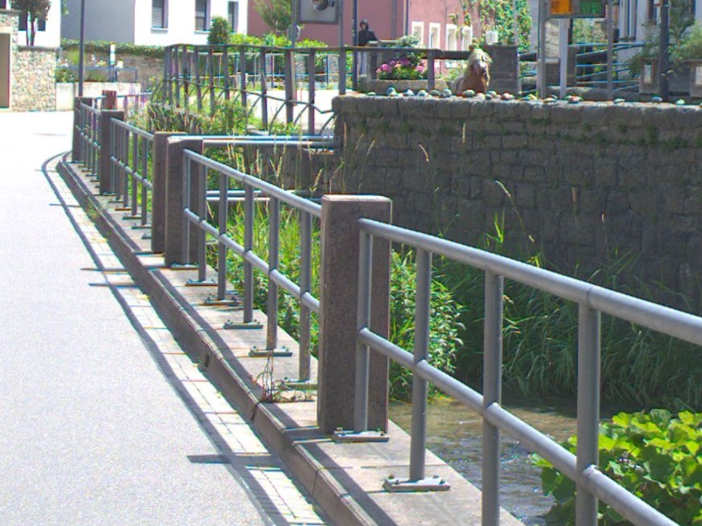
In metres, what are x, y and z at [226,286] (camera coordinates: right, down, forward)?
(-0.97, 0.18, 21.68)

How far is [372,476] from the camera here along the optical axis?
11.6m

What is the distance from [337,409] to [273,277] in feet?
19.3

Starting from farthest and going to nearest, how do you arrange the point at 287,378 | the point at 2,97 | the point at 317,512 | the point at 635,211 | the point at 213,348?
the point at 2,97, the point at 635,211, the point at 213,348, the point at 287,378, the point at 317,512

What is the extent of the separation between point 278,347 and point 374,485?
5960mm

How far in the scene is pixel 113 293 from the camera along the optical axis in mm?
22301

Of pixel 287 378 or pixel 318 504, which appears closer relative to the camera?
pixel 318 504

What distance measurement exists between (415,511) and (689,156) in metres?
10.2

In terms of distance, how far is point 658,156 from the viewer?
20639 millimetres

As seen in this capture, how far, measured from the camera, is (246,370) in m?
16.5

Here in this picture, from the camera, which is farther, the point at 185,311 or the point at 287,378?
the point at 185,311

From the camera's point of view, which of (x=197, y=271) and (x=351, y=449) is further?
(x=197, y=271)

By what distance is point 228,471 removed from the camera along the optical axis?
12.5m

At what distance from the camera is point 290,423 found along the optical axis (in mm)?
13924

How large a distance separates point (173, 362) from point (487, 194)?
5.69m

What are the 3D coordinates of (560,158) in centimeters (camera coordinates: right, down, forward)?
(164, -81, 2170)

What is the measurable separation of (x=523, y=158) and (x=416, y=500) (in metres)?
11.4

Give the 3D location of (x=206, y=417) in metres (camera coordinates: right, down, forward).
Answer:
(-0.75, 0.81, 14.59)

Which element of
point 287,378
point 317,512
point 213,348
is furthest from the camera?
point 213,348

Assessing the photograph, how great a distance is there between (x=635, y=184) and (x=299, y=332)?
4.86 metres

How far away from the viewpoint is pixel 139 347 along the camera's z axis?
1861 centimetres

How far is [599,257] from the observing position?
2129 centimetres

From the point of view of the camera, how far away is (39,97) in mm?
79395
